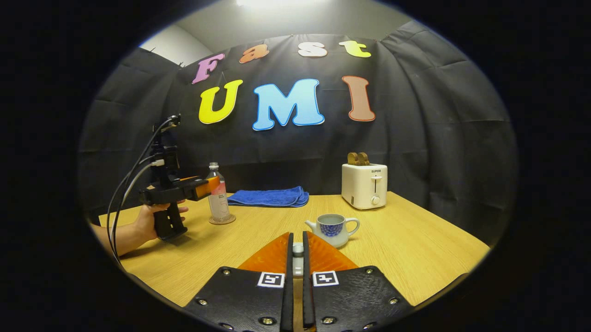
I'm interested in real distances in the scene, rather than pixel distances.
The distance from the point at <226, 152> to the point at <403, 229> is 82.9 cm.
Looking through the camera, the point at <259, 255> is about 9.4 cm away.
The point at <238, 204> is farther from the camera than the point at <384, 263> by 40.0 cm.
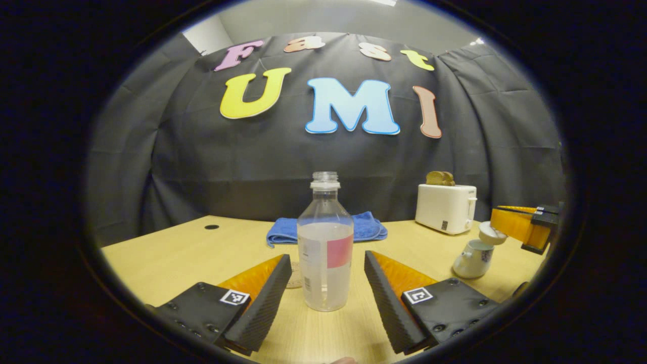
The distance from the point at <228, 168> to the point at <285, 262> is 59.9 cm.
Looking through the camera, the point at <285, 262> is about 12.2 cm away.
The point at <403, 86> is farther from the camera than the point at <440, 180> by 14.1 cm.
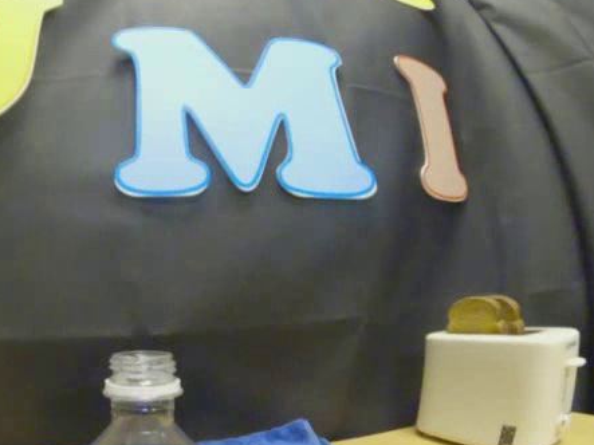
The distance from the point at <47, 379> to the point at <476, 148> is 88.8 cm.
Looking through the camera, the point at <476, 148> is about 83.6 cm away.
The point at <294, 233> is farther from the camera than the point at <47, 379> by 18.3 cm.
